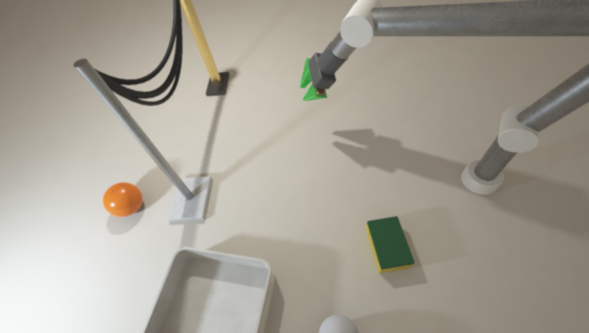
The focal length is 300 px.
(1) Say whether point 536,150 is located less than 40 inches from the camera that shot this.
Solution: yes
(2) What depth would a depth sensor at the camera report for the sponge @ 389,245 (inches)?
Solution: approx. 22.3 inches
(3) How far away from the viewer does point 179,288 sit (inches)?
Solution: approx. 23.3 inches
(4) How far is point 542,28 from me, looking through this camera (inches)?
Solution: approx. 14.7 inches
